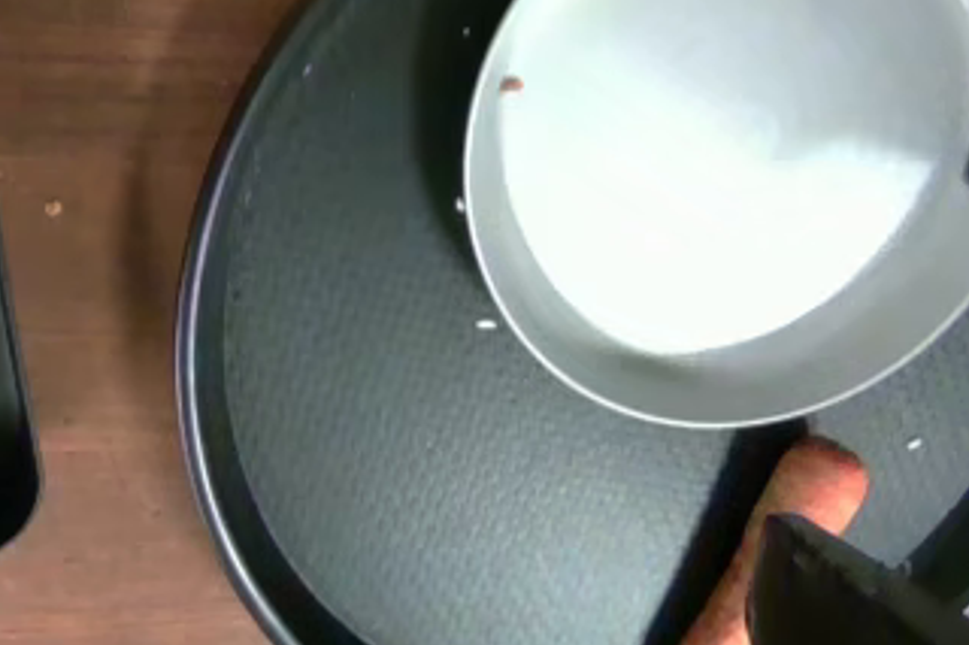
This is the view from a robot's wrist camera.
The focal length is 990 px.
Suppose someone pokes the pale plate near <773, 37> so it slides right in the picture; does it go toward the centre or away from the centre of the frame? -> Away from the centre
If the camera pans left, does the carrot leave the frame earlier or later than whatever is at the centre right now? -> Earlier
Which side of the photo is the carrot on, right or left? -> Right
